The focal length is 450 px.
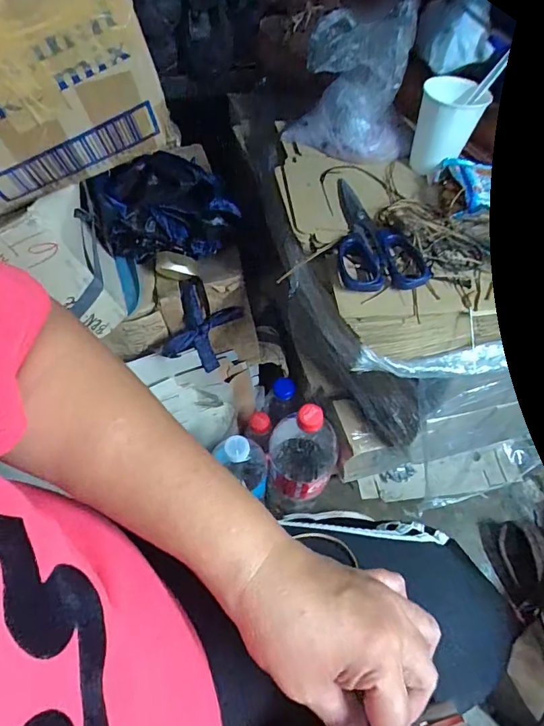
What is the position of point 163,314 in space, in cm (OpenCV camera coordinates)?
(-13.3, -6.0, 55.5)

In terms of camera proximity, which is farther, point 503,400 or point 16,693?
point 503,400

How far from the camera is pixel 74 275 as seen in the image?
0.460 meters

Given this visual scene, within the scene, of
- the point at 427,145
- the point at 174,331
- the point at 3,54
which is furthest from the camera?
the point at 174,331

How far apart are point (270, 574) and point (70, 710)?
0.377ft

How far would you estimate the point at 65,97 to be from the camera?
36.7cm

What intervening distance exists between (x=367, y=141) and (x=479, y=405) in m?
0.329

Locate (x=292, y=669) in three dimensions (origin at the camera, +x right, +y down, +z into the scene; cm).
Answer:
(1.0, 14.9, 22.1)

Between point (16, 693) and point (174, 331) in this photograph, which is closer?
point (16, 693)

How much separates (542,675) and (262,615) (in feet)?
1.815

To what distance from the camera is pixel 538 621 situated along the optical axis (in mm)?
609

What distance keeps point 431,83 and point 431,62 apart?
0.225 ft

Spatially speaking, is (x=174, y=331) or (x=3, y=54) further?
(x=174, y=331)

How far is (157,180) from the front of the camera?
50.6 cm

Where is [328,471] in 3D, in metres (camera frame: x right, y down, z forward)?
(0.076, 0.146, 0.607)

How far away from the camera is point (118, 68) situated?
1.207 feet

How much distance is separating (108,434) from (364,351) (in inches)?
9.95

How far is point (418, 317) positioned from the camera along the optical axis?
41.3cm

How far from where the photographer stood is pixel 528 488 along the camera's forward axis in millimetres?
799

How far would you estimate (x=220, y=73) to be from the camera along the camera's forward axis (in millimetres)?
755

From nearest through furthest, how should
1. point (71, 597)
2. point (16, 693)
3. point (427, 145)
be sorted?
point (16, 693)
point (71, 597)
point (427, 145)

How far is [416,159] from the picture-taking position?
0.531 metres

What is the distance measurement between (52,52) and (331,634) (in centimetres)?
42.5
